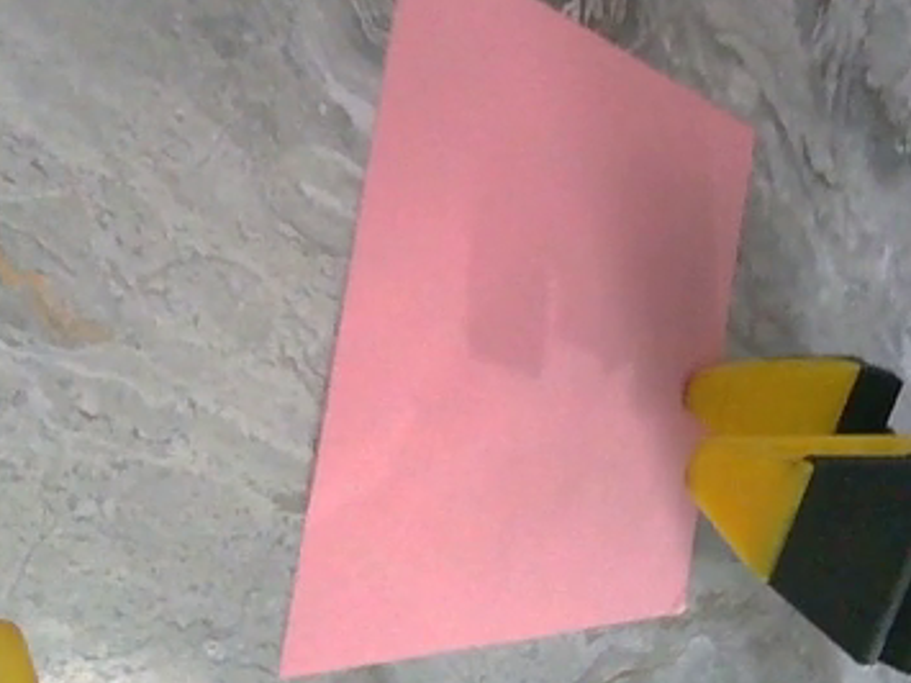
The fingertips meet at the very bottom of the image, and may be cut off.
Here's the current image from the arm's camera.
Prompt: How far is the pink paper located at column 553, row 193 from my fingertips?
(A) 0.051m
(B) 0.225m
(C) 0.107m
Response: (B)

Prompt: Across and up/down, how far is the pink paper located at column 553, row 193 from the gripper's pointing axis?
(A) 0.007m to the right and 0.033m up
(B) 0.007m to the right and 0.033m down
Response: (B)

